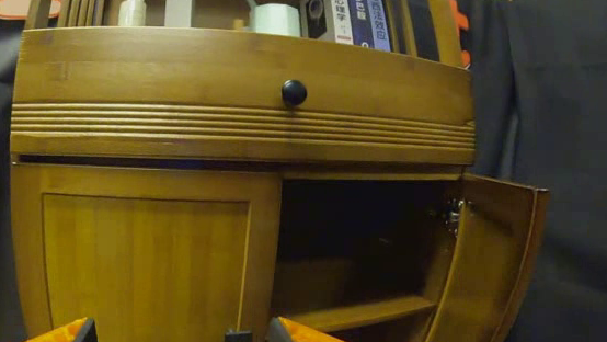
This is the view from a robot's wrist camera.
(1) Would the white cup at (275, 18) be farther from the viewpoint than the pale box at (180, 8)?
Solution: no
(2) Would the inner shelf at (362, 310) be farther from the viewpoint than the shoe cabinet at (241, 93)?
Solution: yes
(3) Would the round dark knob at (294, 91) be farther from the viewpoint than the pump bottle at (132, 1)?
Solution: no
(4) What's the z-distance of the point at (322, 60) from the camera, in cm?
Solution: 34 centimetres
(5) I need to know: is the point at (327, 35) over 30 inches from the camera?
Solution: no
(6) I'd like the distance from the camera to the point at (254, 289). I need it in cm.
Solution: 33 centimetres
